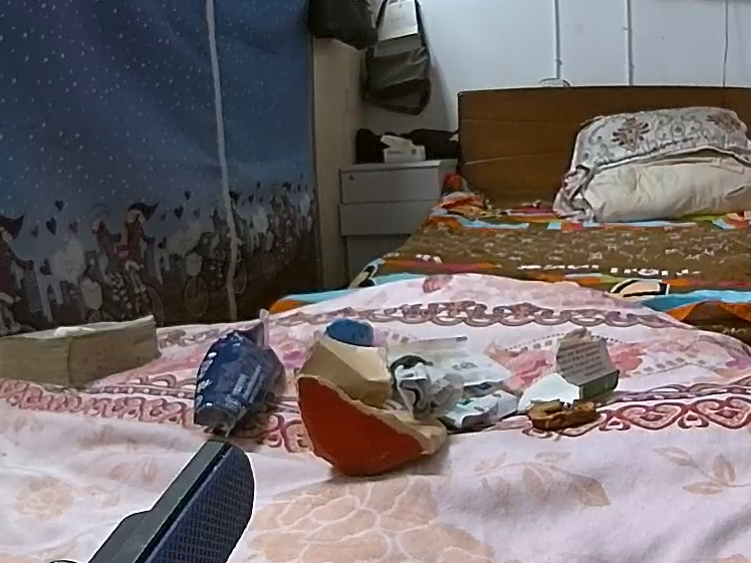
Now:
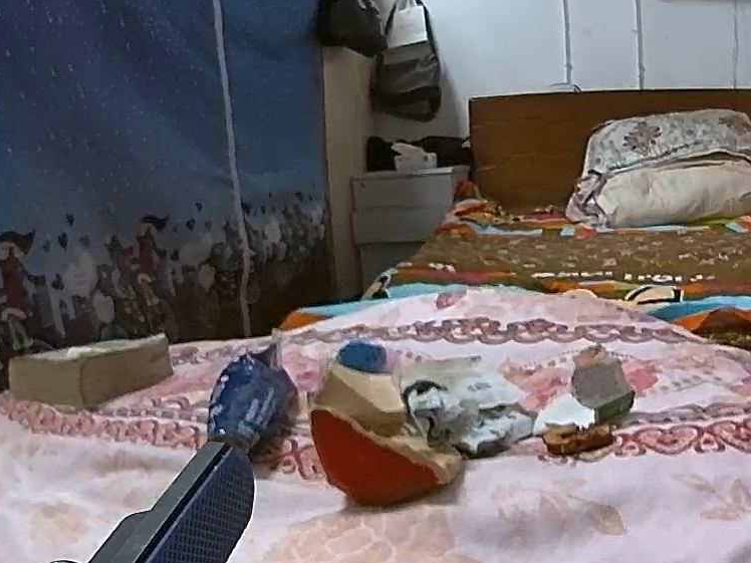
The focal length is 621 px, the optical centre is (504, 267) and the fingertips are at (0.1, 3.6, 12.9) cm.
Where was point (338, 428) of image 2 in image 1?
[325, 396]
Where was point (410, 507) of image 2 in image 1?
[394, 477]
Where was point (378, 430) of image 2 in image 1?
[364, 399]
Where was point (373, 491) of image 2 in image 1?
[359, 461]
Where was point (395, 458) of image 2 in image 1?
[380, 427]
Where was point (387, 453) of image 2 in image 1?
[372, 422]
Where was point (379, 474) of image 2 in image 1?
[365, 444]
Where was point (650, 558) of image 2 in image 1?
[633, 530]
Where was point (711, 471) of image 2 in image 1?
[694, 446]
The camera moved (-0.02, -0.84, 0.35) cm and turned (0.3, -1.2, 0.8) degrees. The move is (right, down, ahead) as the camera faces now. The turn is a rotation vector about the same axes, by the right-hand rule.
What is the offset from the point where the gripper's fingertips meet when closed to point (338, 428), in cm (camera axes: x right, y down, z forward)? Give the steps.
Same point in image 1: (325, 396)
Lens distortion: small
With the camera's turn undone = (325, 396) rotated by (-0.3, 1.2, -0.8) degrees = (341, 401)
Parallax in y = 401 - 428 = -27 px
Pixels from centre = 401 - 267 = 134 px
Depth = (focal length * move down - pixels from centre * move ahead) / parallax = (621 * (-0.84) - 134 * 0.35) / (-27) = (-521.64 - 46.9) / (-27) = -568.54 / (-27) = 21.1 cm
Right of the camera ~ -5.9 cm
Down from the camera ~ 5.7 cm
From the fingertips = (right, down, depth) - fingertips = (-5.9, 5.7, 21.1) - (0.1, 3.6, 12.9) = (-6.0, 2.1, 8.2) cm
Between the fingers? no
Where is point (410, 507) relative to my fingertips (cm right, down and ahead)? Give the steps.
Same point in image 1: (394, 477)
Lens distortion: too large to triangulate
Estimated depth ~ 20.6 cm
Right of the camera ~ -3.3 cm
Down from the camera ~ 8.5 cm
From the fingertips = (right, down, depth) - fingertips = (-3.3, 8.5, 20.6) - (0.1, 3.6, 12.9) = (-3.4, 4.9, 7.7) cm
Between the fingers? no
